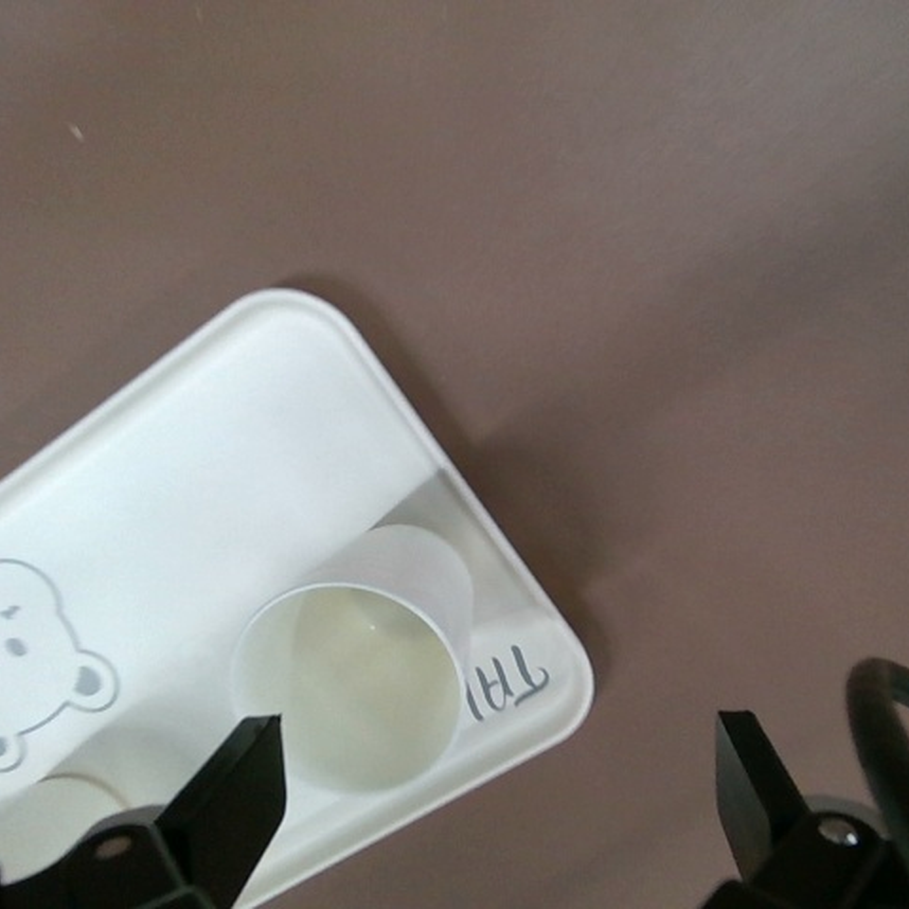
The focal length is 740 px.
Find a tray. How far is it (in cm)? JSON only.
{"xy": [103, 578], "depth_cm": 31.7}
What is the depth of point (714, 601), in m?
0.307
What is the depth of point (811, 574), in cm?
30.2
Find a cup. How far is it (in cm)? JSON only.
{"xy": [356, 654], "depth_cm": 29.6}
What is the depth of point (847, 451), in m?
0.288
